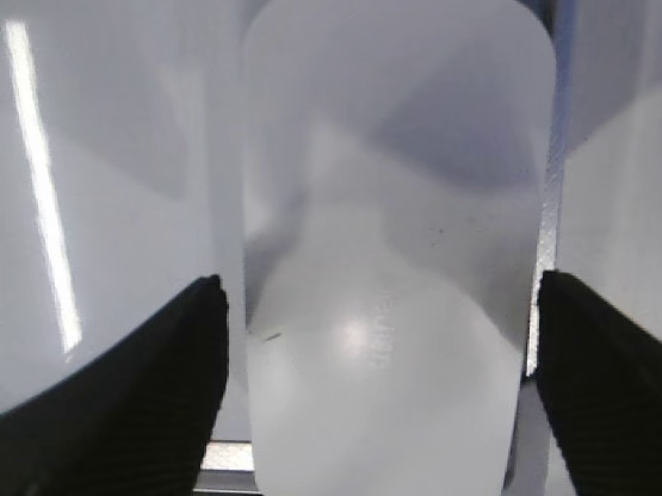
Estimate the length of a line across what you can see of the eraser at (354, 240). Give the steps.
Actual size ≈ 6.5 cm
Opposite edges: (244, 240), (535, 242)
Apparent size = √((535 − 244)² + (242 − 240)²) = 291 px
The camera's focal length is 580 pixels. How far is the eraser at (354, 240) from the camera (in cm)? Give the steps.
Distance = focal length × actual size / apparent size = 580 × 6.5 / 291 = 13.0 cm
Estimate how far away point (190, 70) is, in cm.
15.3
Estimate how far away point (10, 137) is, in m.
0.16
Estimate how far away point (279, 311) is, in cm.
13.6
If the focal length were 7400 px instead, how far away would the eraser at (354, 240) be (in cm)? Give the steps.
Distance = focal length × actual size / apparent size = 7400 × 6.5 / 291 = 165.3 cm
